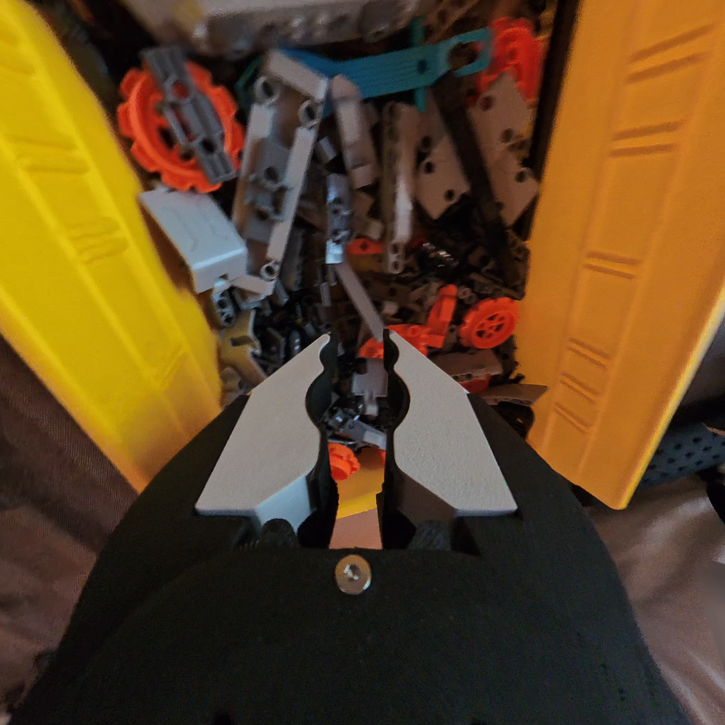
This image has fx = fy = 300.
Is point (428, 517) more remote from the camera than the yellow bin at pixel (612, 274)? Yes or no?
No

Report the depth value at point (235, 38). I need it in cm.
Roughly 9.7cm from the viewpoint.

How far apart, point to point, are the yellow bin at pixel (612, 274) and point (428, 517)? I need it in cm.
I get 14.5cm.

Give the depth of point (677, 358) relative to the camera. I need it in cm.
12.7cm.

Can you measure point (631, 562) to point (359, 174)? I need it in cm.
Looks like 45.1cm.

